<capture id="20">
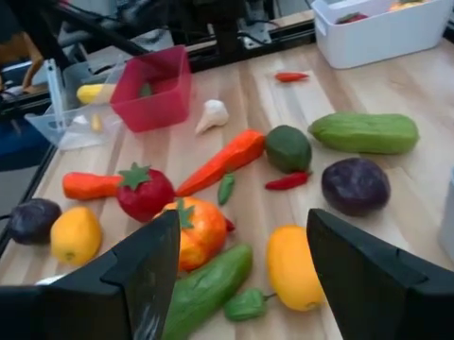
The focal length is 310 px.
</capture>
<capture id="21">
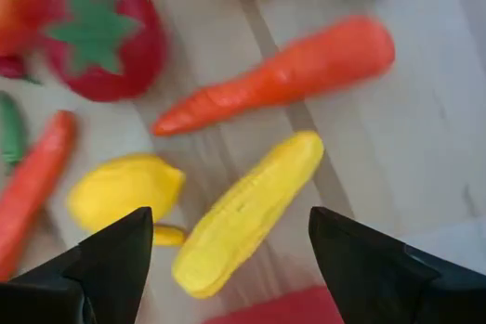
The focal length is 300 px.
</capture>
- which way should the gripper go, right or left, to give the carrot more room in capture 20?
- right
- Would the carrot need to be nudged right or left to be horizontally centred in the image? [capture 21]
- left
